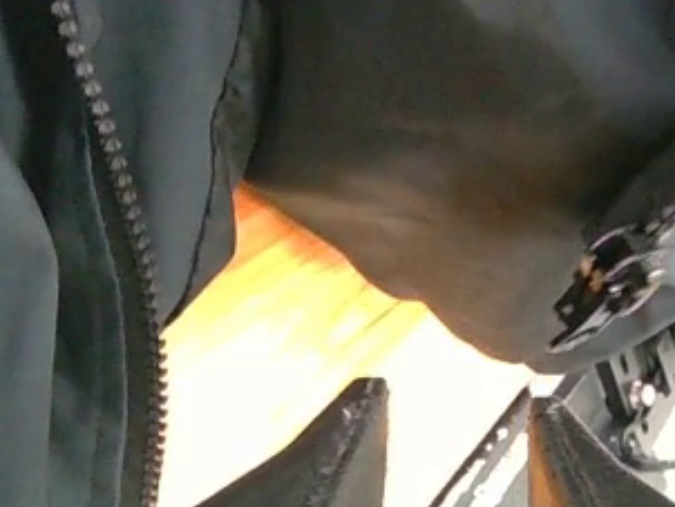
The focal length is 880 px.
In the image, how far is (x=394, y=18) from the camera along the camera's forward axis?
170 millimetres

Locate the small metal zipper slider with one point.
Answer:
(595, 282)

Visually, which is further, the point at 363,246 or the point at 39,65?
the point at 363,246

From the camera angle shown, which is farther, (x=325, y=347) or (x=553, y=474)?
(x=325, y=347)

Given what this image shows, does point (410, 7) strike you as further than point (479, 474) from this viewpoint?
No

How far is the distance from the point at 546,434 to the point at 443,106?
7.6cm

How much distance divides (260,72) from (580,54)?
93mm

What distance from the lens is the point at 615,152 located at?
14.9 centimetres

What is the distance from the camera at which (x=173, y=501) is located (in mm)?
231

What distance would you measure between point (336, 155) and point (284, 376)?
81mm

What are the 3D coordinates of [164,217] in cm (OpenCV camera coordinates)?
(-3.6, -0.7, 19.3)

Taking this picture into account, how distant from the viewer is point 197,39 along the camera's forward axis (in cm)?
19.0

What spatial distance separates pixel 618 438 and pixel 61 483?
28.4 cm

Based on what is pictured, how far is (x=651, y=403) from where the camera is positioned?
423 mm

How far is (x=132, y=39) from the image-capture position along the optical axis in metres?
0.188

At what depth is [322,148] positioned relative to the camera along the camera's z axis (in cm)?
21.3

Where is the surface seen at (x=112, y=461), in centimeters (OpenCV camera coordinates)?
(-4.9, 4.6, 19.7)

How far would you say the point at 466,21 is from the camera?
155mm
